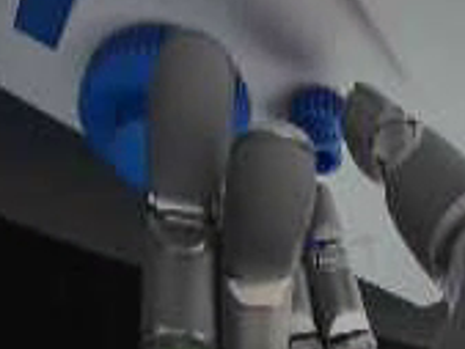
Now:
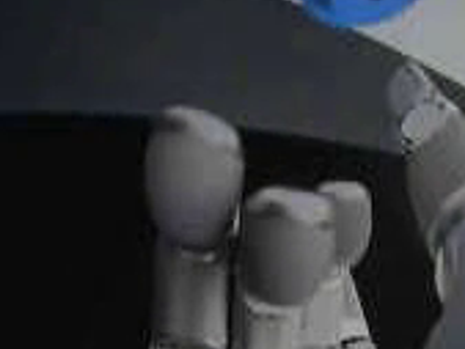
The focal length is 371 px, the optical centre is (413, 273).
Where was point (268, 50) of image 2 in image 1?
[82, 184]
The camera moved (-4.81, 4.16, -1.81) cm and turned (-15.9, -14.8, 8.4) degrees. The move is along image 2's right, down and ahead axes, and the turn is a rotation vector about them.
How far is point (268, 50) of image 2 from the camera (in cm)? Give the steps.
In image 1: (82, 184)
Lens distortion: too large to triangulate
Depth by eye ≈ 17.4 cm
